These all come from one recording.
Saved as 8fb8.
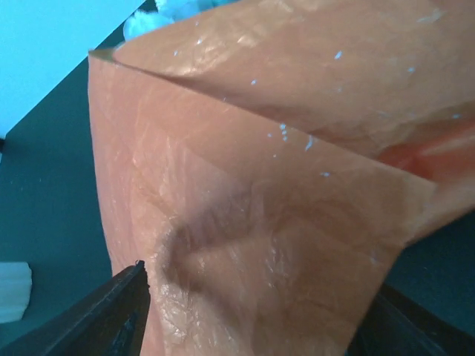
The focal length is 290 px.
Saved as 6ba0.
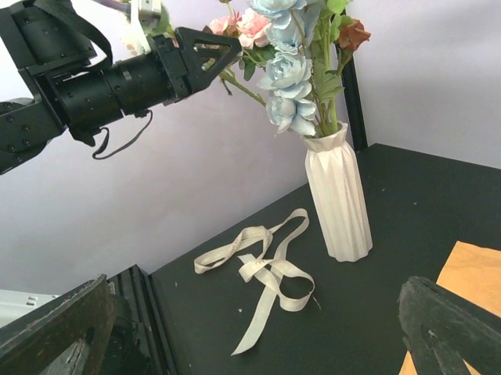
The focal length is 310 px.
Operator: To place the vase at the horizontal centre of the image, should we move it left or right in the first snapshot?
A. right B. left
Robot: A
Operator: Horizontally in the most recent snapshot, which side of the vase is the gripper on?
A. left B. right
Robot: A
